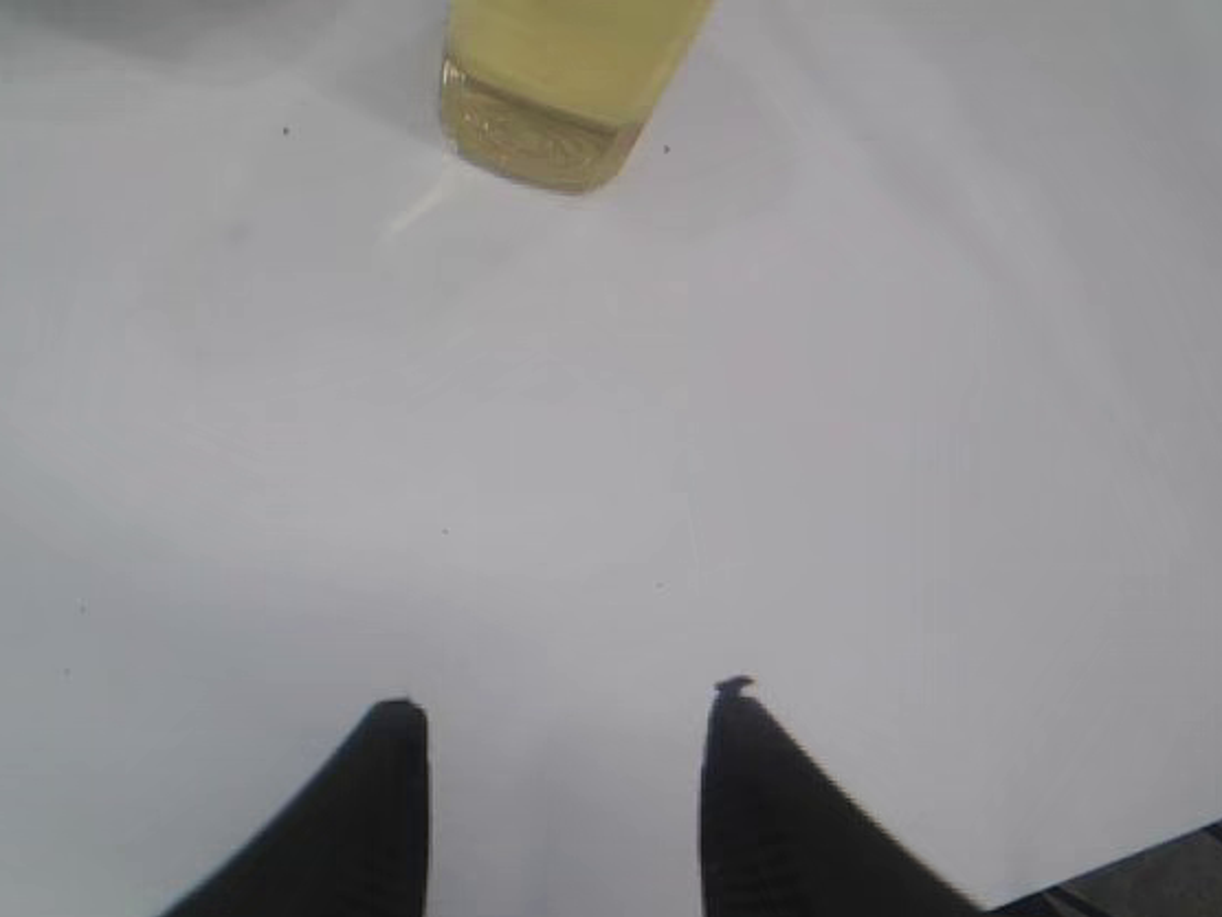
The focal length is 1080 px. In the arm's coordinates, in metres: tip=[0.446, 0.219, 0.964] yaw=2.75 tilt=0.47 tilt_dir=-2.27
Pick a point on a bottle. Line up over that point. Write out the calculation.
Bottle: pixel (554, 82)
Going straight down, the gripper lands at: (452, 653)
Offset right in the image ≈ 0.020 m
Offset up in the image ≈ 0.148 m
Image right, in the arm's axes = (cos(yaw), sin(yaw)) = (cos(2.75), sin(2.75)) = (-0.924, 0.382)
Image up, in the arm's axes = (-sin(yaw), cos(yaw)) = (-0.382, -0.924)
Move = offset right × image right + offset up × image up = 0.020 × (-0.924, 0.382) + 0.148 × (-0.382, -0.924) = (-0.075, -0.129) m
New position = tip + move = (0.446, 0.219) + (-0.075, -0.129) = (0.371, 0.090) m
Distance to move = √((-0.075)² + (-0.129)²) = 0.149 m
Lined up to begin with (within 0.02 m)? 0.149 ≥ 0.02, so no
